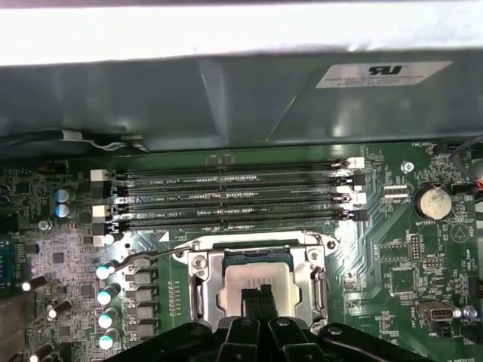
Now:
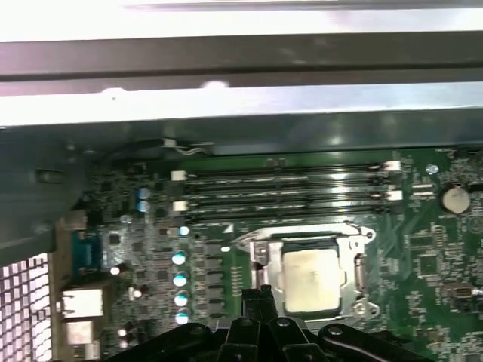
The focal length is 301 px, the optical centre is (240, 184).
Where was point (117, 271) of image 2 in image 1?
[28, 286]
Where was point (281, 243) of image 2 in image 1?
[223, 255]
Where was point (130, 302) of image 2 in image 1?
[49, 322]
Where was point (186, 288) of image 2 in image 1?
[114, 306]
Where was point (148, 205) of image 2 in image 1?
[67, 209]
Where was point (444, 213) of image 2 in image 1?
[421, 218]
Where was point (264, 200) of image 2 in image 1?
[205, 203]
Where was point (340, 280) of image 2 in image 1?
[294, 298]
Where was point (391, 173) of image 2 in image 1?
[357, 172]
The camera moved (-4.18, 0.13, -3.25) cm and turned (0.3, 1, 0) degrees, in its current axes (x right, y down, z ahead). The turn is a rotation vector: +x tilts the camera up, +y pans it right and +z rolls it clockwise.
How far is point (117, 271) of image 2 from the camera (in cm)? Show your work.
Same point in image 1: (28, 286)
Lens distortion: small
Corrected for the turn = (28, 286) rotated by (-0.3, -1, 0) degrees = (20, 289)
Shift in x = 20 - 117 = -97 px
Pixels from centre = 20 - 240 = -220 px
Depth = (focal length × move right - pixels from centre × move ahead) / shift = (301 × (-4.18) - (-220) × (-3.25)) / (-97) = (-1258.18 - 715) / (-97) = -1973.18 / (-97) = 20.3 cm
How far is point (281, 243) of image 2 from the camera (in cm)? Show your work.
Same point in image 1: (223, 255)
Lens distortion: small
Corrected for the turn = (223, 255) rotated by (-0.3, -1, 0) degrees = (218, 257)
Shift in x = 218 - 281 = -63 px
Pixels from centre = 218 - 240 = -22 px
Depth = (focal length × move right - pixels from centre × move ahead) / shift = (301 × (-4.18) - (-22) × (-3.25)) / (-63) = (-1258.18 - 71.5) / (-63) = -1329.68 / (-63) = 21.1 cm
